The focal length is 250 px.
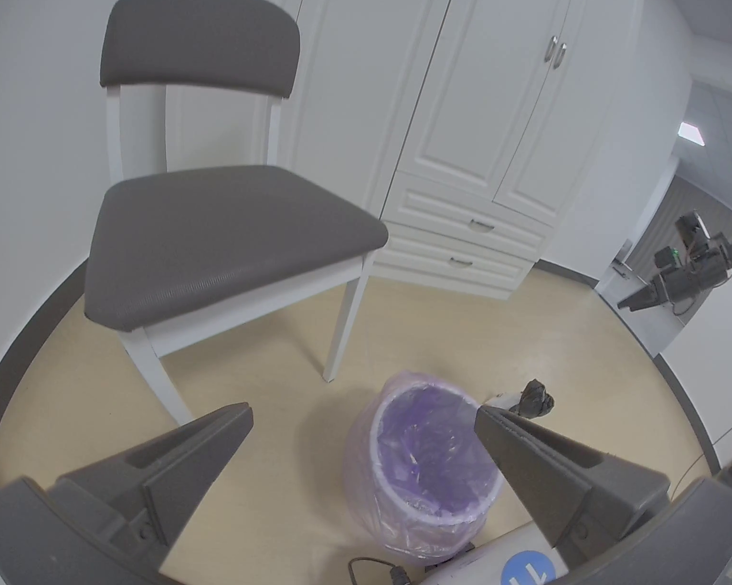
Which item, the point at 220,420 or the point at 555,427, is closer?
the point at 220,420

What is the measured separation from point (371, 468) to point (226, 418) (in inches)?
11.26

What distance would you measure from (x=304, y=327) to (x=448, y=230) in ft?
2.098

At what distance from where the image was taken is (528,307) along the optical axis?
1.244 m

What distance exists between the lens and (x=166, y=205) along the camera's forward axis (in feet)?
0.857

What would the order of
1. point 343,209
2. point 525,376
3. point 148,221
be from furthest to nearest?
point 525,376, point 343,209, point 148,221

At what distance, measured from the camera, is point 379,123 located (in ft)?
2.174

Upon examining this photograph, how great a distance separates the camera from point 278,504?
0.373 meters

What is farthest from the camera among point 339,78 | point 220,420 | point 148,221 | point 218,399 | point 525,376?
point 525,376

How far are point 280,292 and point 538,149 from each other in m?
1.004

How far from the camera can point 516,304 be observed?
123.2 centimetres

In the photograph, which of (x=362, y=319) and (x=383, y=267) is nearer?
(x=362, y=319)

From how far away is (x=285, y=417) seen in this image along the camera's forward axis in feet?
1.704

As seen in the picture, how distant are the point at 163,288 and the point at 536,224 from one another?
1211 mm

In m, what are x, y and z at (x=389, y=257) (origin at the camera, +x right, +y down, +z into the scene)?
(0.096, -0.140, 0.990)

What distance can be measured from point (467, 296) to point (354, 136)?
0.864 metres

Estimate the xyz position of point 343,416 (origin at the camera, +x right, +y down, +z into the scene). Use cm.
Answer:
(-5.5, 30.1, 56.2)

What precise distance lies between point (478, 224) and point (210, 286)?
0.956 metres

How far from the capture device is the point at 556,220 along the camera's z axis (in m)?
0.908

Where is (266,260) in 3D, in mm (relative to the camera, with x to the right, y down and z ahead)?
(-97, -31, 231)

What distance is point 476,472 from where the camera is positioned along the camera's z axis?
0.318 meters

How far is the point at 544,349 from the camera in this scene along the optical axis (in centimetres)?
98.1

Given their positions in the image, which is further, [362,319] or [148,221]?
[362,319]
